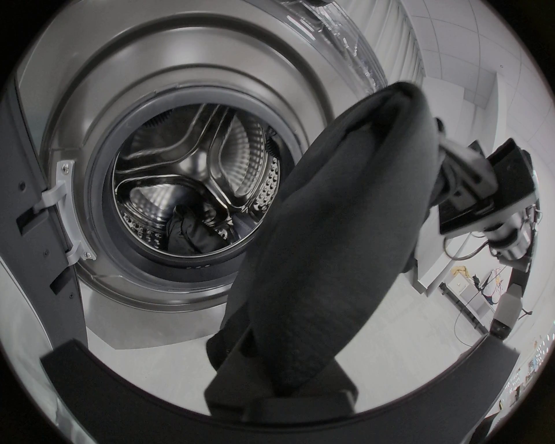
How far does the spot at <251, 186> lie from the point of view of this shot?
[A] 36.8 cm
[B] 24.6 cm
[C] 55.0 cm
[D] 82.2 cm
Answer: C
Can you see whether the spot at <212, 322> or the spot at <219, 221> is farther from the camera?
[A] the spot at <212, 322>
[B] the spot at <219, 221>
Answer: B
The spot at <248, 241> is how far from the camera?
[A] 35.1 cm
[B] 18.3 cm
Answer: A
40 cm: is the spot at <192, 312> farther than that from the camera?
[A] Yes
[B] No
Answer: B
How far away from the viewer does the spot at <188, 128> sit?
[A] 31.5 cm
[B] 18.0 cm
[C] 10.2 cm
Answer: A
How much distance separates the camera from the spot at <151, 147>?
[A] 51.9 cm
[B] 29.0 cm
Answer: B
